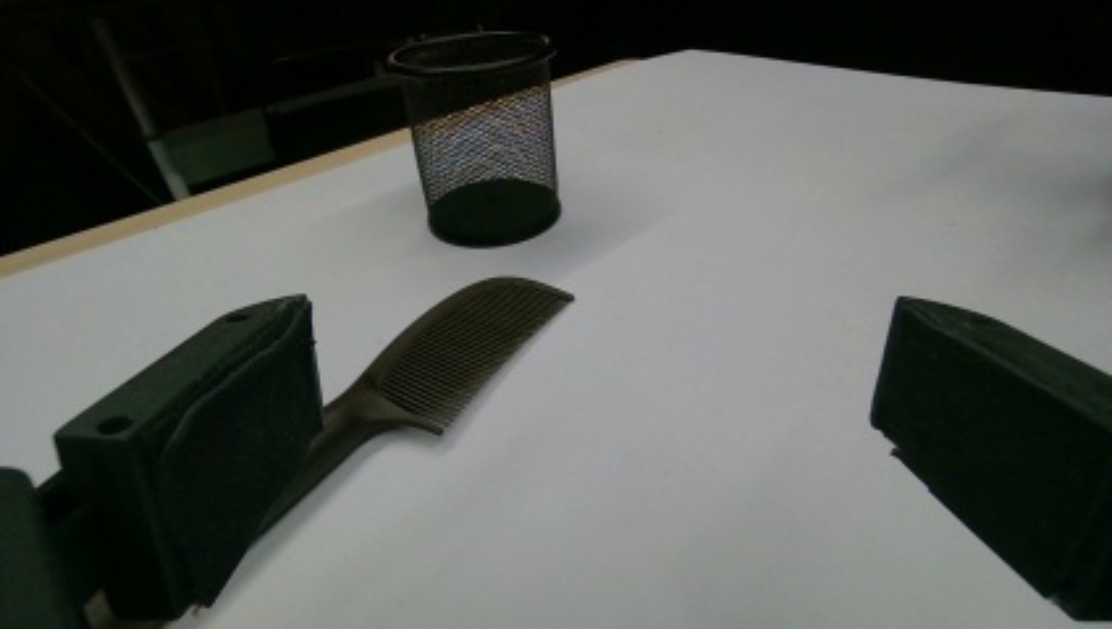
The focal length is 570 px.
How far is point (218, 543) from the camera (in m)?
0.07
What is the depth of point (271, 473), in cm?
8.0
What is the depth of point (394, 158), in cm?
45.4
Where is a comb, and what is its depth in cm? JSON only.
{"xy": [449, 355], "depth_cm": 24.3}
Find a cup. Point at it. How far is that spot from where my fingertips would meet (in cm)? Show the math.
Where the fingertips would meet: at (607, 324), depth ≈ 11.2 cm
Cup: at (483, 137), depth ≈ 29.2 cm
Ahead = object depth - fingertip depth = 29.2 - 11.2 = 18.0 cm
Right of the fingertips ≈ -4.7 cm
Down from the fingertips ≈ -9.3 cm
Straight-line distance = sqrt(ahead^2 + right^2 + down^2) = sqrt(18.0^2 + (-4.7)^2 + (-9.3)^2) = 20.8 cm
